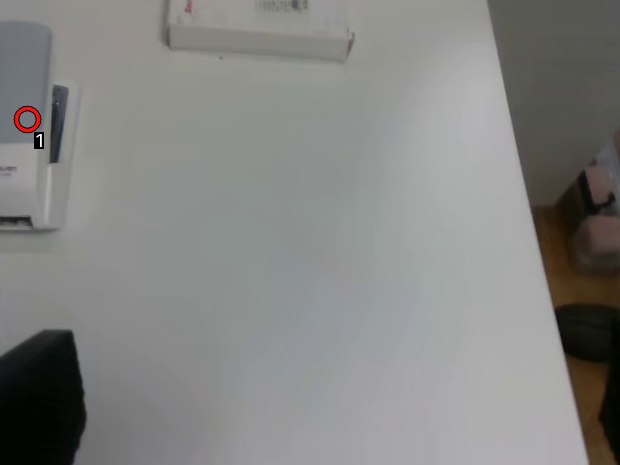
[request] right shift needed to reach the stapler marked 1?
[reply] no
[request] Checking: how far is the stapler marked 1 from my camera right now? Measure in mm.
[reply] 416
